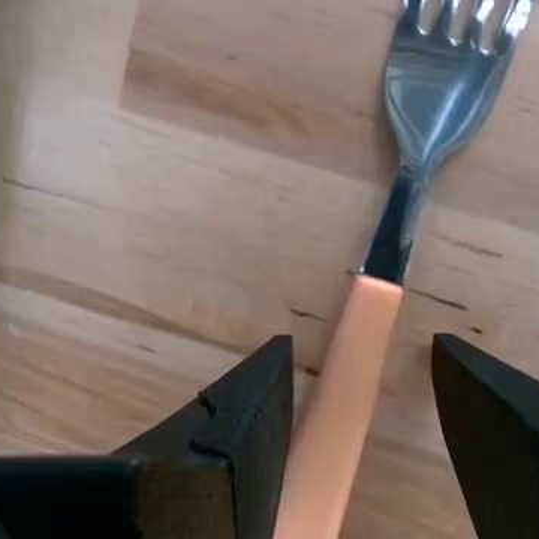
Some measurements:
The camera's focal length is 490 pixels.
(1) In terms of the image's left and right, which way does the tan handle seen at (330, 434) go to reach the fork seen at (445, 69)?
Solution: right
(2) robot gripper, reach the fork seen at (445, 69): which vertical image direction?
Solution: up
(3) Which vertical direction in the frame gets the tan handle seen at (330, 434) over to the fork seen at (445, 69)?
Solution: up
